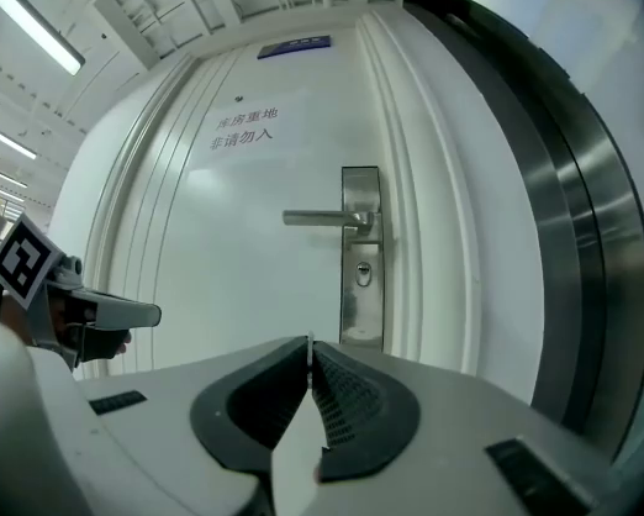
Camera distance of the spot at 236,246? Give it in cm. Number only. 34.6
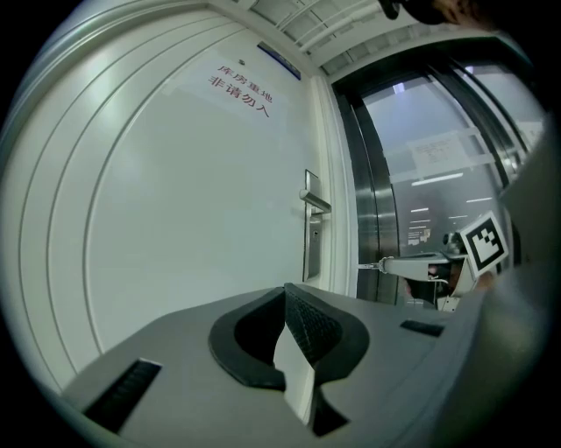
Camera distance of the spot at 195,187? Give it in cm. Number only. 18.8
